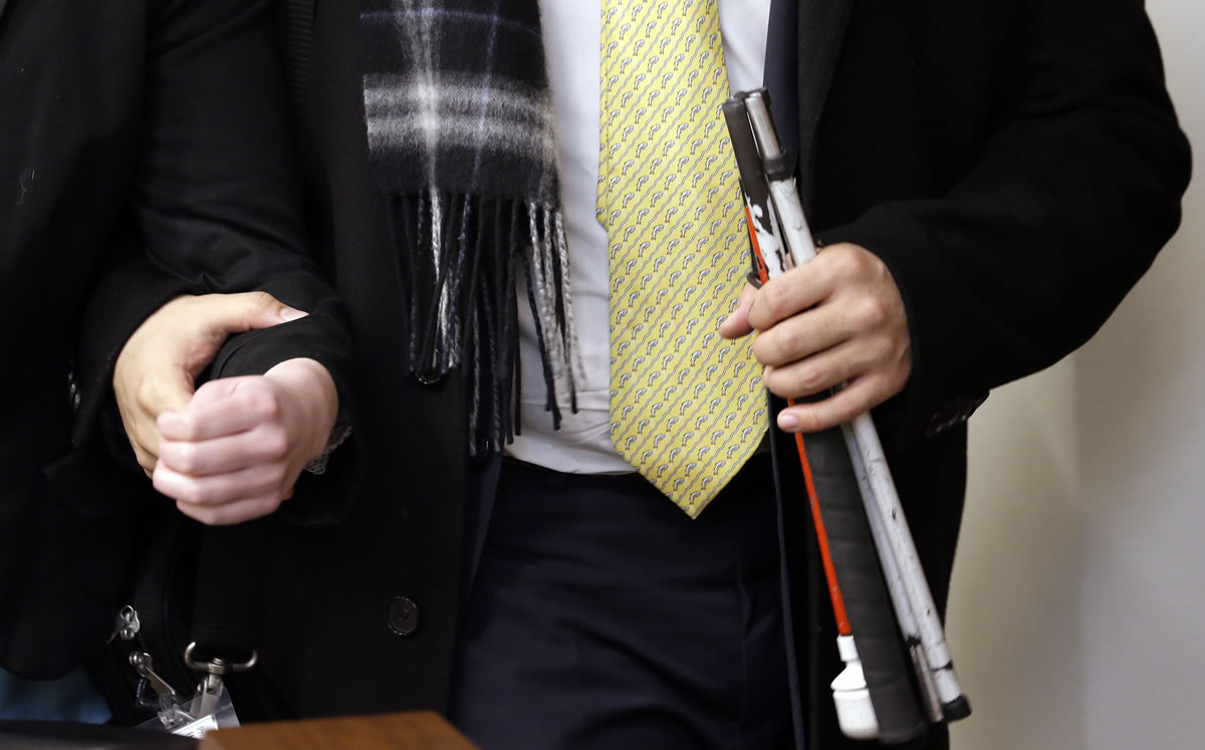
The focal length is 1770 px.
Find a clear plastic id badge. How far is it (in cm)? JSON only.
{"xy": [197, 713], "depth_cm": 95.2}
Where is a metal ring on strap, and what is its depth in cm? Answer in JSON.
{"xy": [218, 662], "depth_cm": 96.0}
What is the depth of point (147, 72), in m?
0.968
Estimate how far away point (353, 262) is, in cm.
96.2
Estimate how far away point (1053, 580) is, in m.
1.190
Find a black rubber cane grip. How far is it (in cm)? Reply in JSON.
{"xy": [864, 589], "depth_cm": 84.8}
